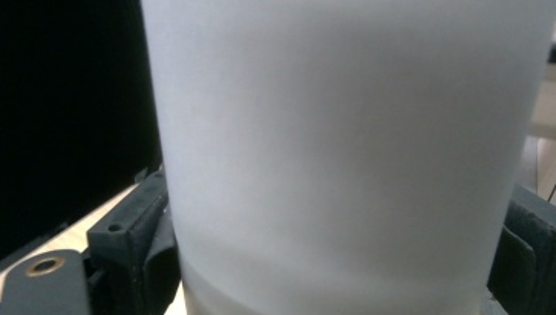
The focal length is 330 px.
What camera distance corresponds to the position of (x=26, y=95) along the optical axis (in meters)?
0.706

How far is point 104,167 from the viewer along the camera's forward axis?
0.872 m

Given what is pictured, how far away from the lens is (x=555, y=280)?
0.064 m

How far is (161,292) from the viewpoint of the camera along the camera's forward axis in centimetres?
7.2

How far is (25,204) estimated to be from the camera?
0.716 meters

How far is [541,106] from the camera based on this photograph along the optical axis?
1.233m

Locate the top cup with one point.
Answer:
[349, 129]

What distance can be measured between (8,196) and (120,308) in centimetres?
80.8

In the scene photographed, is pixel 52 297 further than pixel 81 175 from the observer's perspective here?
No

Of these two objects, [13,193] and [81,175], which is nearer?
[13,193]

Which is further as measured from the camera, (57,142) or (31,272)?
(57,142)

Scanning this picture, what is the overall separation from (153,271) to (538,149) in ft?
6.308

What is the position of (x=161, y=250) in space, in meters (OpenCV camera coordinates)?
(-0.024, 0.019, 0.069)

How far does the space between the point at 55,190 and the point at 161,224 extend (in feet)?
2.763

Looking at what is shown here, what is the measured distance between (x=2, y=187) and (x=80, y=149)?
172 millimetres

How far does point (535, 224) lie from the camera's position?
0.220 feet

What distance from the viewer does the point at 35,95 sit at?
0.720 metres

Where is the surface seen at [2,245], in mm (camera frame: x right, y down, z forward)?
(-554, 177, 685)
